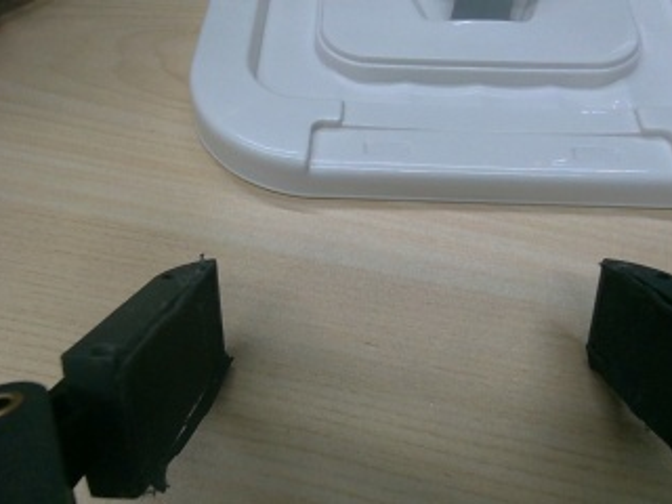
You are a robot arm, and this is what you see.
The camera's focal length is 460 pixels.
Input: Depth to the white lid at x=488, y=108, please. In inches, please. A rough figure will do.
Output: 5 in
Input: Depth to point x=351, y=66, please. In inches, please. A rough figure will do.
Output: 5 in
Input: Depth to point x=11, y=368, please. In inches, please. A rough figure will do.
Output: 4 in
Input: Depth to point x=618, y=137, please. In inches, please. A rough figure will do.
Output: 4 in
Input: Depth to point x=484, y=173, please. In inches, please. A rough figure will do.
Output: 4 in
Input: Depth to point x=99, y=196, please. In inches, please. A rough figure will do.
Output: 5 in
